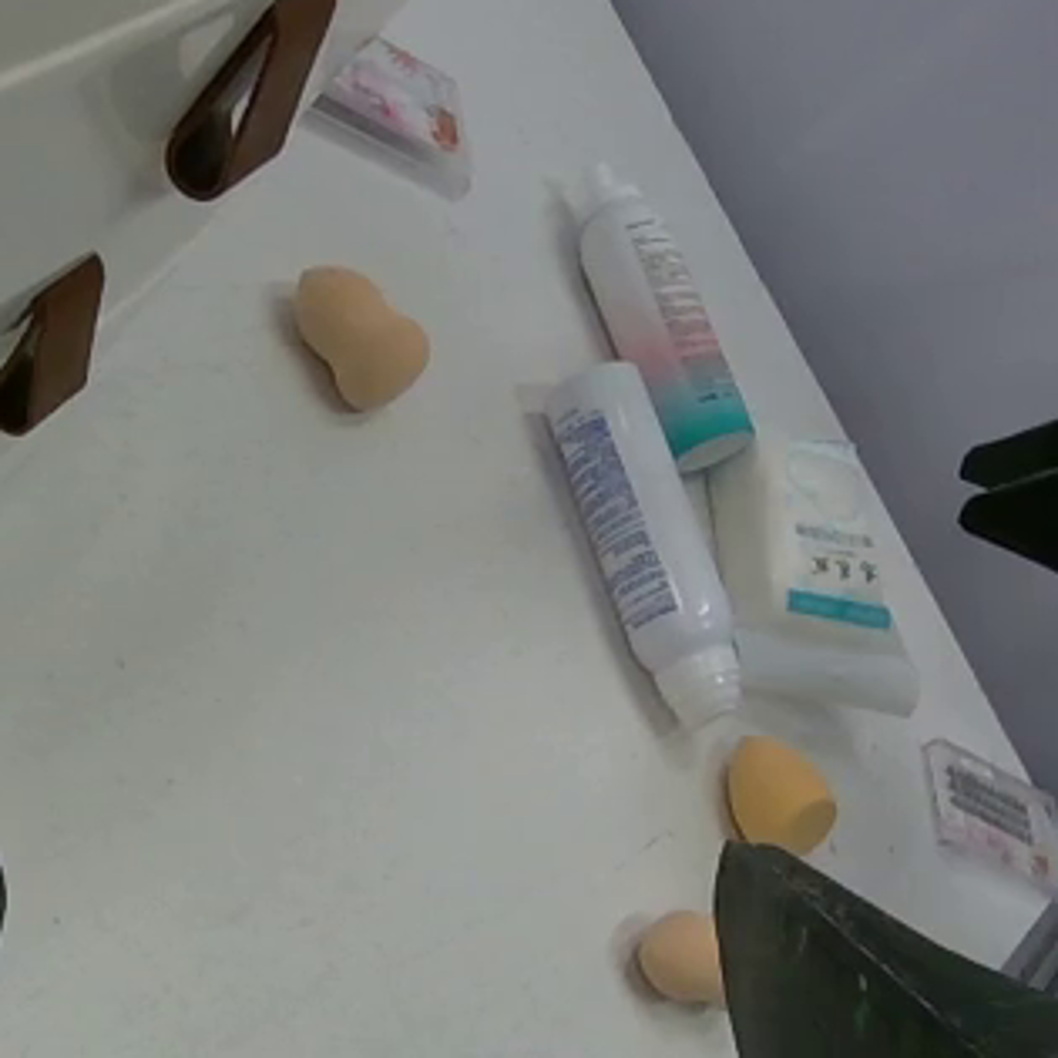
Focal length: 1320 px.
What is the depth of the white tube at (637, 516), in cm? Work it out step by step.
Actual size ≈ 15.5 cm
Opposite edges: (582, 374), (714, 715)
Apparent size = sqrt((714 - 582)^2 + (715 - 374)^2) = 366 px
Depth = focal length * actual size / apparent size = 1320 * 15.5 / 366 = 55.9 cm
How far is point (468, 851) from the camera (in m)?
0.459
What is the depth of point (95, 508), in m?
0.410
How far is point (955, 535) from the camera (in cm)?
81.7
